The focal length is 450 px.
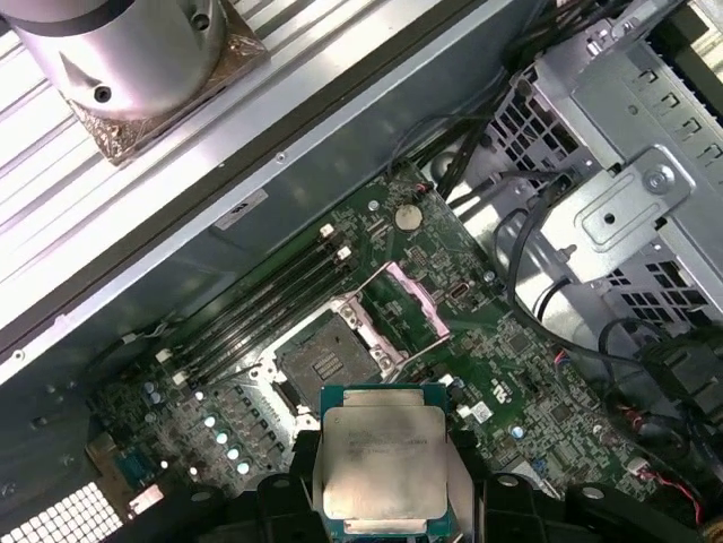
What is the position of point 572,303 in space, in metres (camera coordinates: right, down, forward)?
(0.164, 0.021, 0.343)

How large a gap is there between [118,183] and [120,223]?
3.3 cm

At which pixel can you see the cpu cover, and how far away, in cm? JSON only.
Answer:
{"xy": [423, 299], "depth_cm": 32.9}

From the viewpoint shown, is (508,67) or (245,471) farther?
(245,471)

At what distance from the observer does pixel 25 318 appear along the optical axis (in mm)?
186

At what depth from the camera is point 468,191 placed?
0.355 metres

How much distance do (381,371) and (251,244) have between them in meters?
0.129

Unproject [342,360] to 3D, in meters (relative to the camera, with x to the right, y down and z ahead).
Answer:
(-0.012, 0.061, 0.327)

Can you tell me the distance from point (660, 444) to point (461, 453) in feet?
0.886

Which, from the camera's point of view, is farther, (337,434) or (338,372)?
(338,372)

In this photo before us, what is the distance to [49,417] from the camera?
25.4 cm

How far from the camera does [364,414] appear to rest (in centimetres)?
15.9

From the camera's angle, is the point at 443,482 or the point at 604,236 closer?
the point at 443,482

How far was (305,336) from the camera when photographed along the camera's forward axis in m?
0.330

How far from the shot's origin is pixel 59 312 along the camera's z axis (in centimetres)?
18.7

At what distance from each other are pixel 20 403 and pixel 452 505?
23.6 cm

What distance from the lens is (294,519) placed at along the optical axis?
95 millimetres

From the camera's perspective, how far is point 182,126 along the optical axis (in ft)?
1.219
